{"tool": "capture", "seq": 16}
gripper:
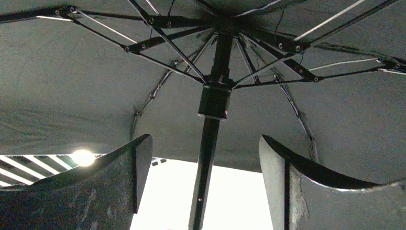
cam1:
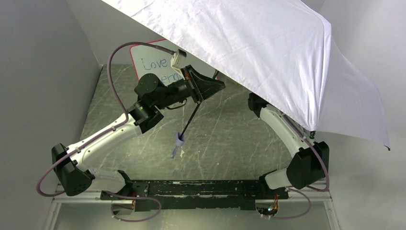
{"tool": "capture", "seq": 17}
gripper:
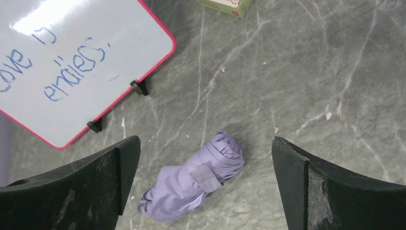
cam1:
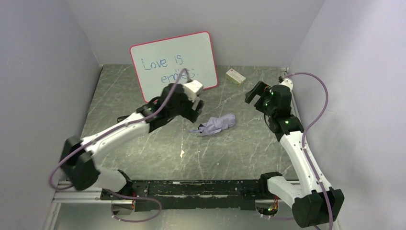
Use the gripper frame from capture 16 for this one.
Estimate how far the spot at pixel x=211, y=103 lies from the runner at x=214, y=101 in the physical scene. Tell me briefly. Roughly 3 mm.
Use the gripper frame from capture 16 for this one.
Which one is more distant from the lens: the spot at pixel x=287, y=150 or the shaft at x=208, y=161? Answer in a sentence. The shaft at x=208, y=161 is deeper.
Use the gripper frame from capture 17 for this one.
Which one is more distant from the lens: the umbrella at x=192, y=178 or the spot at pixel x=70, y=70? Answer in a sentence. The more distant is the spot at pixel x=70, y=70.
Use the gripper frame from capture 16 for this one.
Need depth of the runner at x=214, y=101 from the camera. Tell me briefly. 158 mm or so.
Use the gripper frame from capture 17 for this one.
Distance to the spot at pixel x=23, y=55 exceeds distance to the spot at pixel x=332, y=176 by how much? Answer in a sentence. The spot at pixel x=23, y=55 is 389 mm farther back.
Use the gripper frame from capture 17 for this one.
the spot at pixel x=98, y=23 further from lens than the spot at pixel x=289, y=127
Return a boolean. true
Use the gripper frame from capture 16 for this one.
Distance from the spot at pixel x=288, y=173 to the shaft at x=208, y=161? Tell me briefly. roughly 72 mm
